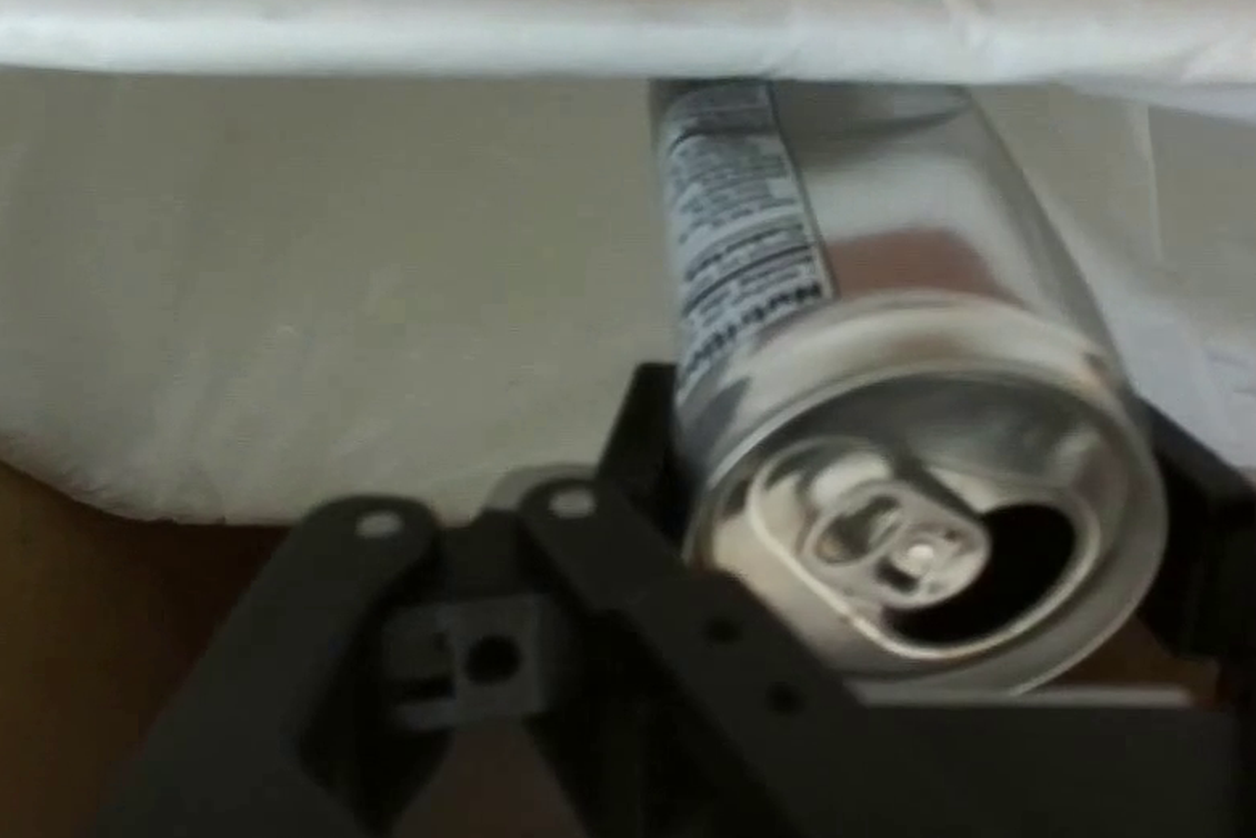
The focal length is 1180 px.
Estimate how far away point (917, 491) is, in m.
0.135
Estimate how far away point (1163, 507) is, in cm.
13.0
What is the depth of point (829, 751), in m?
0.078
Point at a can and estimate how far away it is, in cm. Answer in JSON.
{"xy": [904, 410], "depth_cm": 13.4}
